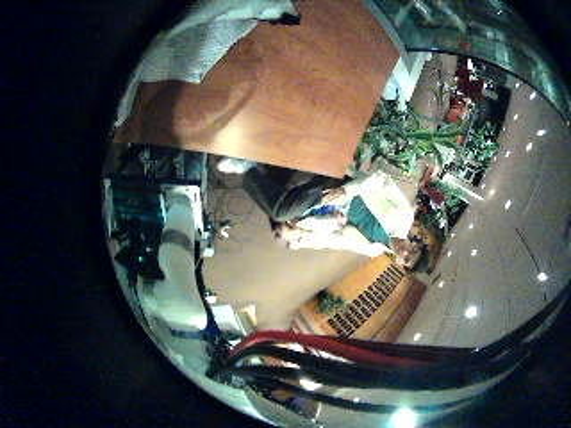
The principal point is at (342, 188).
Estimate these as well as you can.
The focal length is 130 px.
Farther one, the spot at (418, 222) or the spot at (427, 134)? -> the spot at (418, 222)
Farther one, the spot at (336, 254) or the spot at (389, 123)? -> the spot at (336, 254)
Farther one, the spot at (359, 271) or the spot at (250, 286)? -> the spot at (359, 271)
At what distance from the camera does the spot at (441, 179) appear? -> 3.75 m
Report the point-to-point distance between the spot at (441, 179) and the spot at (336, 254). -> 3.92 m
